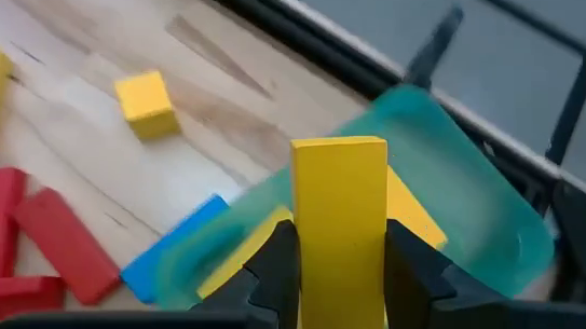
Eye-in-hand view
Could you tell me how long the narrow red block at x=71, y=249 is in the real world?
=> 7.6 cm
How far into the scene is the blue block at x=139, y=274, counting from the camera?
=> 20.5 cm
